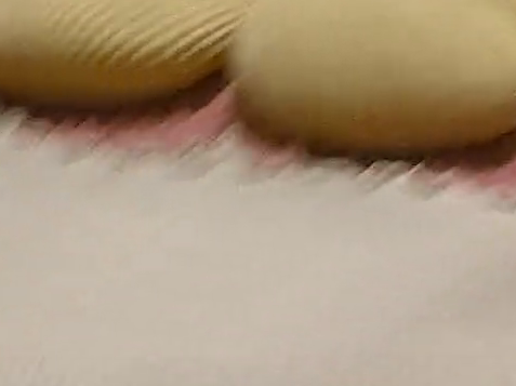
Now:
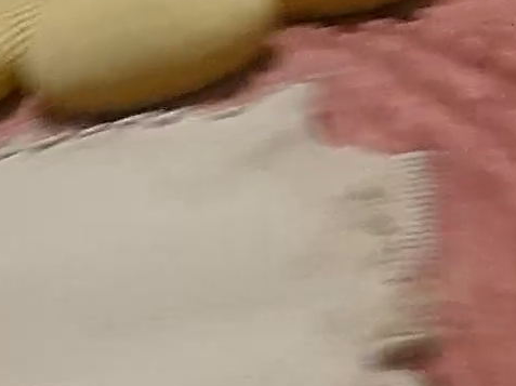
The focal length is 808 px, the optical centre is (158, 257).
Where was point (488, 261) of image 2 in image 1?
out of view
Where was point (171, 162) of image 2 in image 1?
[430, 248]
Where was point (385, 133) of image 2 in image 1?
out of view
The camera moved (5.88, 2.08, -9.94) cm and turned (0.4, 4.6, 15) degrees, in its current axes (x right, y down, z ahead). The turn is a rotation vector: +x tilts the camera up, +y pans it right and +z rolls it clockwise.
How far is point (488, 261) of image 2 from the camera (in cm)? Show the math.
Same point in image 1: out of view, so can't triangulate
Depth ~ 26.3 cm
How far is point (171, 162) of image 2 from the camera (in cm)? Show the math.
Same point in image 1: (430, 248)
Lens distortion: too large to triangulate
Depth ~ 35.8 cm
